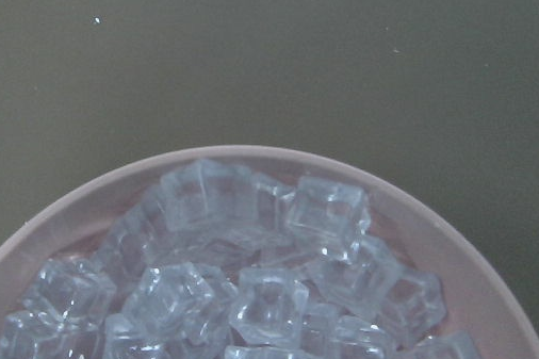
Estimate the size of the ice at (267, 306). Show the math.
Physical span: about 2.7 cm
Edge pixels: (261, 343), (274, 268)
Apparent span = sqrt((274 - 261)^2 + (343 - 268)^2) = 76 px
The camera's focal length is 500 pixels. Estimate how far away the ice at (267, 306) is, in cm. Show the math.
Distance = focal length * physical span / apparent span = 500 * 2.7 / 76 = 17.8 cm
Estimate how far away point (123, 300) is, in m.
0.181
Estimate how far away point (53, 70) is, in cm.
25.6
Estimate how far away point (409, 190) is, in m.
0.253
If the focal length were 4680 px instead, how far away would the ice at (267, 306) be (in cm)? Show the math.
Distance = focal length * physical span / apparent span = 4680 * 2.7 / 76 = 166.3 cm
